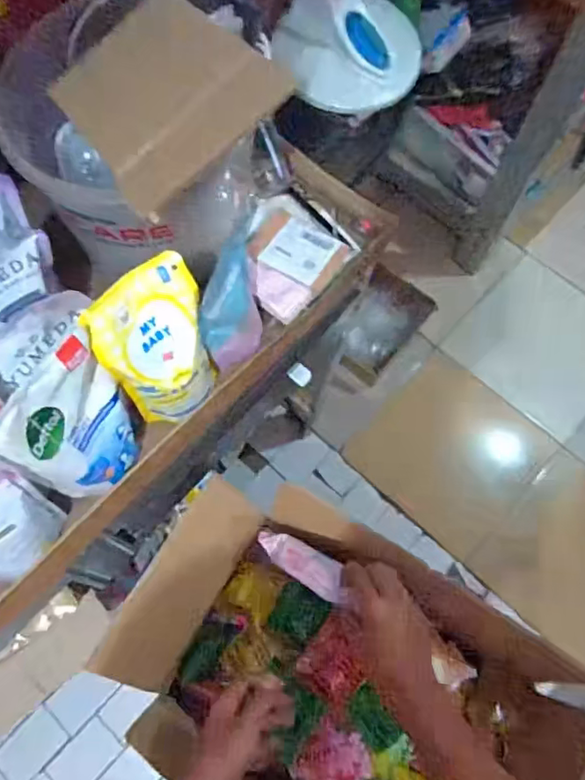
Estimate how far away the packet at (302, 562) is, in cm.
66.9
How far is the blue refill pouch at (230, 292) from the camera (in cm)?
62.8
